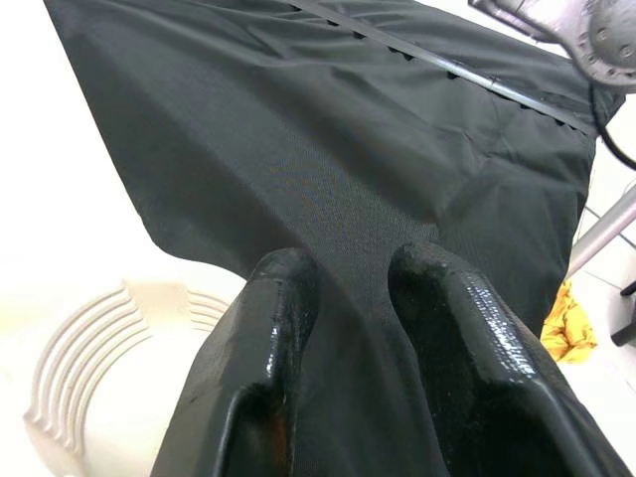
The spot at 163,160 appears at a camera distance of 183 mm.
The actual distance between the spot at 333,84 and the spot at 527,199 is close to 124 mm.
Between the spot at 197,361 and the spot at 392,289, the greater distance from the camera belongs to the spot at 392,289.
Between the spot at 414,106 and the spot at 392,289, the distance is 186 mm.
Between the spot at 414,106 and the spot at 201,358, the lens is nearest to the spot at 201,358.
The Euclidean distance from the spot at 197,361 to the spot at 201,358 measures 1 mm.
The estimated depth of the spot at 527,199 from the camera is 212 mm.
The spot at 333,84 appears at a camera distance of 232 mm.
